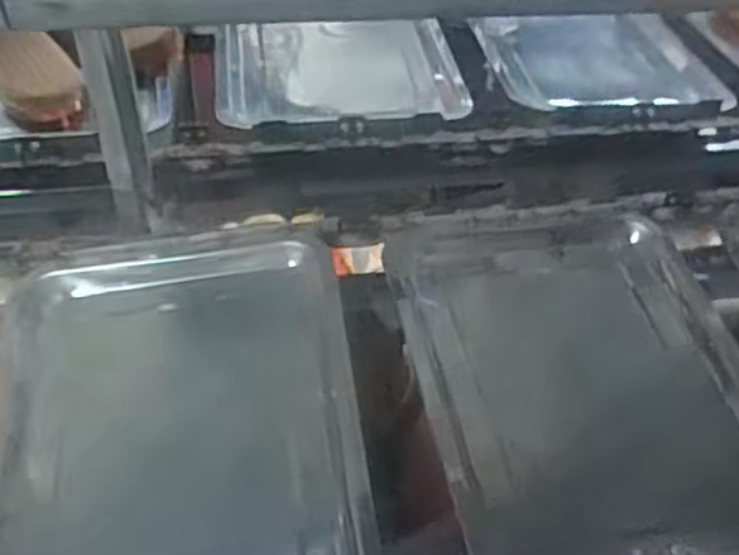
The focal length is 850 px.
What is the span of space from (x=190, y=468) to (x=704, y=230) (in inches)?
20.47

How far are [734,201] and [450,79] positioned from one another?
13.55 inches

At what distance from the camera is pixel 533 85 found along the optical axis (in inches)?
38.64

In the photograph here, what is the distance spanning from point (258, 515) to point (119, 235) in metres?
0.301

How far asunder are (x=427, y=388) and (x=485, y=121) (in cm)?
36.7

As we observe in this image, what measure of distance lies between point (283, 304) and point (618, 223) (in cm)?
31.9

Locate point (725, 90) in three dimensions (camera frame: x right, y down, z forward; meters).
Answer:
(0.423, -0.222, 0.990)

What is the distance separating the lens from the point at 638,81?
1.029m

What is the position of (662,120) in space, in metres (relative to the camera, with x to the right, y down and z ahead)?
(0.319, -0.170, 0.909)

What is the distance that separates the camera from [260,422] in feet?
2.066

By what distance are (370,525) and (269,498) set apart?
74 mm

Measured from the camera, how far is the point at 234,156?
0.844 meters

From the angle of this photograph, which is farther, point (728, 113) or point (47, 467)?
point (728, 113)

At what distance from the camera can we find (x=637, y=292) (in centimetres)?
73.5

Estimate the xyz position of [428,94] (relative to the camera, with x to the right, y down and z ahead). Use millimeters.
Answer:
(69, -211, 974)

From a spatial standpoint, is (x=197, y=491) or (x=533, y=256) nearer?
(x=197, y=491)

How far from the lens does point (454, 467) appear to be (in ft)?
1.914

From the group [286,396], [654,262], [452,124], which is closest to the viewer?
[286,396]

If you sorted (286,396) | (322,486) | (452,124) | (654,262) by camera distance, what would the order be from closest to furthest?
(322,486)
(286,396)
(654,262)
(452,124)

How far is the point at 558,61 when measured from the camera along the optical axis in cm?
107.0

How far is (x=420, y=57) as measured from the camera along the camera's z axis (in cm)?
102.6

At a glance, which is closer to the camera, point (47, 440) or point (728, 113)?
point (47, 440)

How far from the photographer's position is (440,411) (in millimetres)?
609
